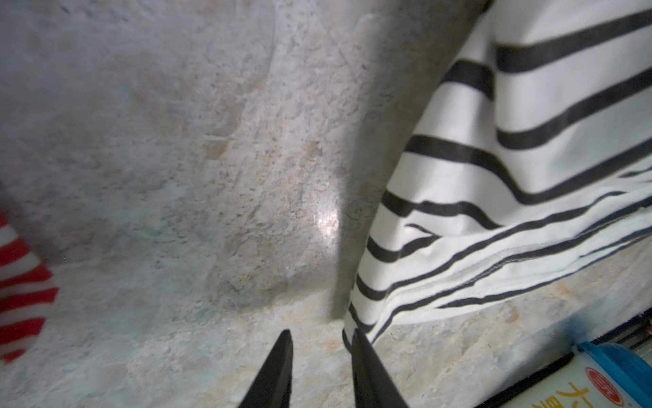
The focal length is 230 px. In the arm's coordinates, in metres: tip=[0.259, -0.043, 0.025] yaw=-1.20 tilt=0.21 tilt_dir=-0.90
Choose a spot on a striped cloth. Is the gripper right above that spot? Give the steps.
Striped cloth: at (517, 196)
Spot straight below the gripper: (310, 297)
Gap right in the picture ≈ 0.062 m
Gap up in the picture ≈ 0.058 m
Picture right, in the arm's axes = (cos(yaw), sin(yaw)) = (cos(-1.20), sin(-1.20)) = (0.362, -0.932)
Picture up, in the arm's axes = (-sin(yaw), cos(yaw)) = (0.932, 0.362)
Move = gap right × picture right + gap up × picture up = 0.062 × (0.362, -0.932) + 0.058 × (0.932, 0.362) = (0.077, -0.037) m
New position = tip + move = (0.259, -0.043) + (0.077, -0.037) = (0.336, -0.080) m
Length of the move = √(0.077² + (-0.037)²) = 0.085 m
Lined up (within 0.02 m)? 0.085 ≥ 0.02, so no
